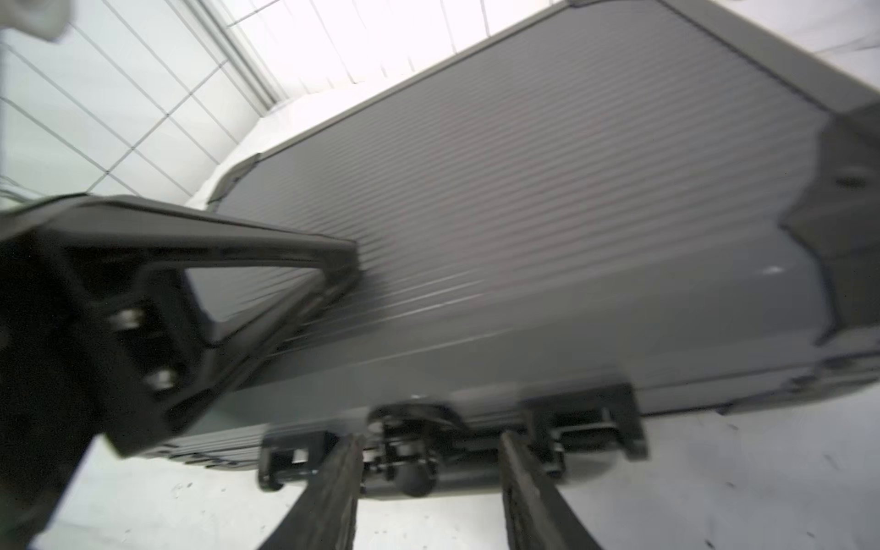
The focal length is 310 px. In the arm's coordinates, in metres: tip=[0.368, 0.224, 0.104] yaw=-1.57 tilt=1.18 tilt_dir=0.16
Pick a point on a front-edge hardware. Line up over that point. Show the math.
Front-edge hardware: pixel (413, 457)
Spot straight below the gripper: (467, 470)
Gap right in the picture ~ -0.012 m
Gap up in the picture ~ 0.001 m
Picture right, in the arm's axes = (cos(yaw), sin(yaw)) = (cos(-1.57), sin(-1.57)) = (0.001, -1.000)
Picture up, in the arm's axes = (-sin(yaw), cos(yaw)) = (1.000, 0.001)
Move = gap right * picture right + gap up * picture up = -0.012 * (0.001, -1.000) + 0.001 * (1.000, 0.001) = (0.001, 0.012) m
Goal = tip + move = (0.368, 0.224) + (0.001, 0.012) = (0.369, 0.236) m
Length of the move = sqrt(0.001**2 + 0.012**2) = 0.012 m
Already lined up (within 0.02 m)? 0.012 < 0.02, so yes
